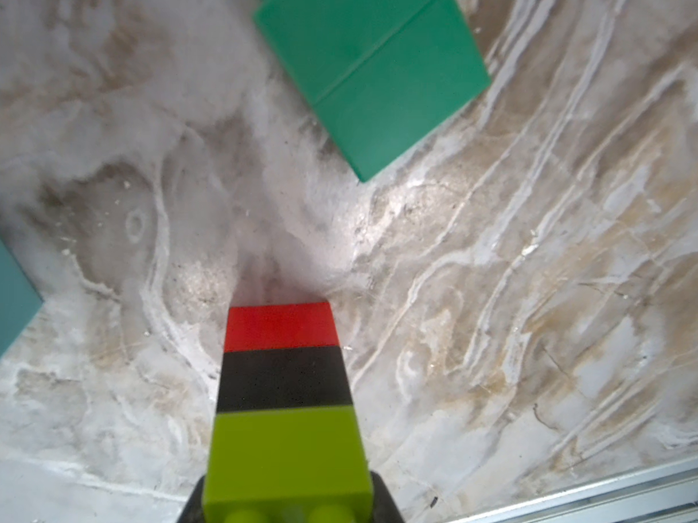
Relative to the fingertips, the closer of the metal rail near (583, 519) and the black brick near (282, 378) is the black brick.
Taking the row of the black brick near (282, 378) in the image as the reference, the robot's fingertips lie below it.
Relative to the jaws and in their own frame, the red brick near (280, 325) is 0.4 centimeters left, 2.7 centimeters up and 3.0 centimeters forward.
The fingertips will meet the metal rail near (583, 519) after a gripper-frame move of 14.4 centimeters right, 9.9 centimeters down and 5.7 centimeters forward.
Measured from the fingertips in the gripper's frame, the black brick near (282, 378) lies 0.2 centimeters left, 2.5 centimeters up and 1.0 centimeters forward.
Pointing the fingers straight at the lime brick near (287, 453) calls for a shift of 0.1 centimeters left and 2.4 centimeters up.
